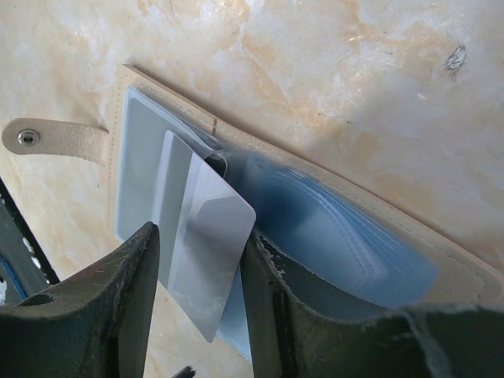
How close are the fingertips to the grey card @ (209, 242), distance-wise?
0.7 centimetres
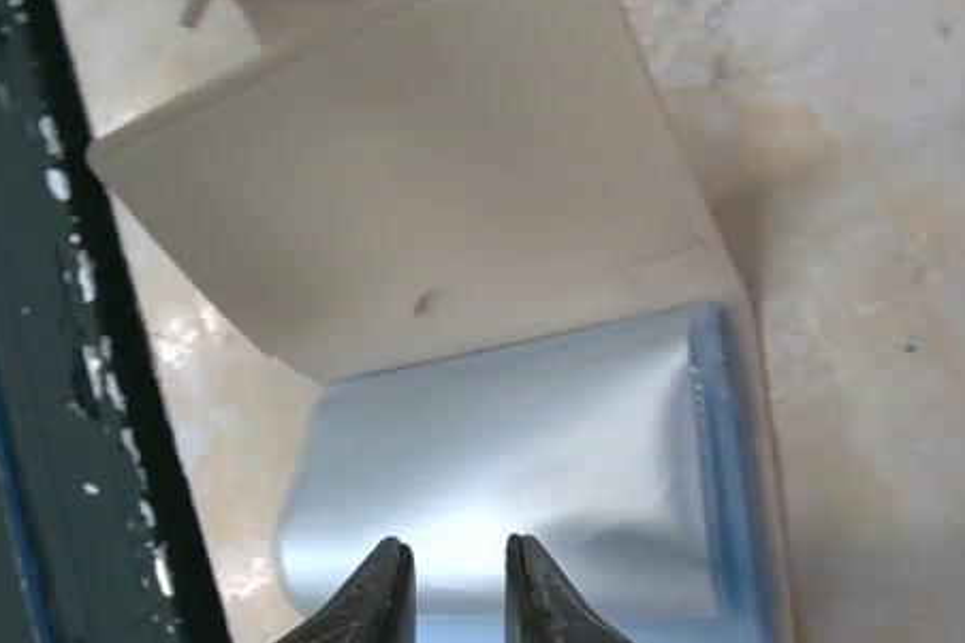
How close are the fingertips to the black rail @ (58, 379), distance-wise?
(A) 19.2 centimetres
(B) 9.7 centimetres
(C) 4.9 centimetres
(A) 19.2 centimetres
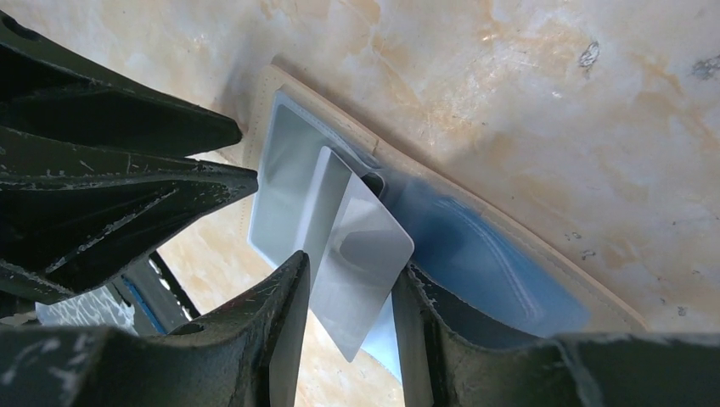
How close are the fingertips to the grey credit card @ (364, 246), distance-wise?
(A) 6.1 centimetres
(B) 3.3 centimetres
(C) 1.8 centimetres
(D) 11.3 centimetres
(C) 1.8 centimetres
